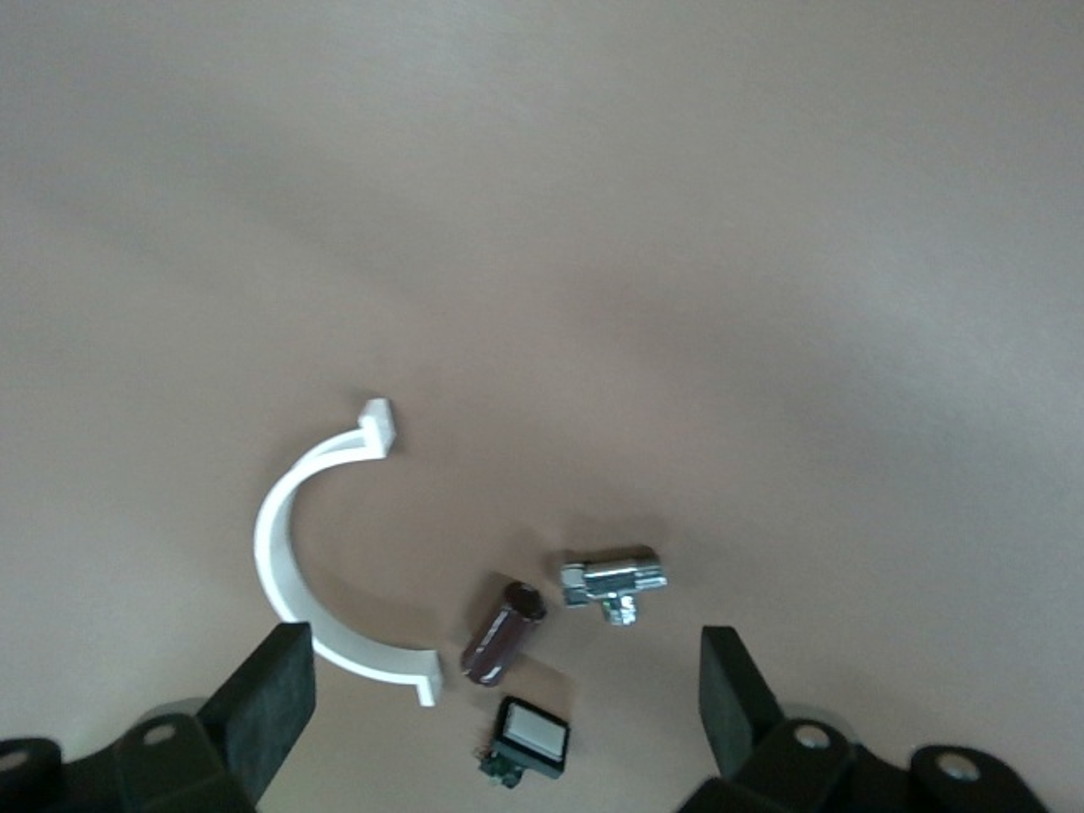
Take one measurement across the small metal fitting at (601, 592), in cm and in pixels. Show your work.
True size ≈ 5.6 cm
Edges: (565, 597), (663, 586)
Size in the image = √((663 - 565)² + (597 - 586)²) = 99 px
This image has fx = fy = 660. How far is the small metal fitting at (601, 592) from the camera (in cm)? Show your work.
Depth = focal length · true size / size in the image = 660 · 5.6 / 99 = 37.3 cm
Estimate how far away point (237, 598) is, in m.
0.423
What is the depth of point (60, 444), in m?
0.392
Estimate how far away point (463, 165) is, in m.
0.317
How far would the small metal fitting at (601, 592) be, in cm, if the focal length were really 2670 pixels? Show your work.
Depth = focal length · true size / size in the image = 2670 · 5.6 / 99 = 151.0 cm
